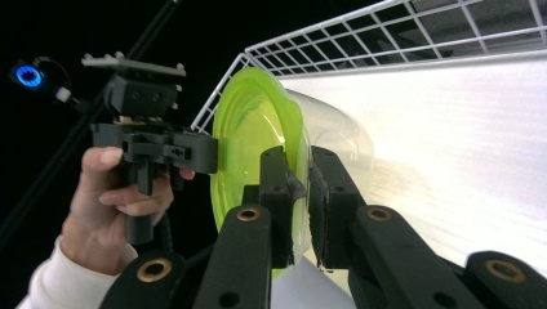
Input: The point at (x=29, y=259) further away than the point at (x=75, y=294)? Write 1 for yes and 0 for no.
Output: 1
Input: In terms of distance to the camera, which is greater: the point at (x=52, y=46) or the point at (x=223, y=168)?
Output: the point at (x=52, y=46)
Input: Tell me the distance between the camera and the point at (x=161, y=187).
Output: 26.9 cm
Input: Judging by depth only, is the point at (x=145, y=89) nearer to the viewer than the point at (x=376, y=285)? Write 1 for yes and 0 for no.
Output: 0
Input: How much is the distance from the point at (x=376, y=285) to the point at (x=52, y=46)?
Output: 112.8 cm
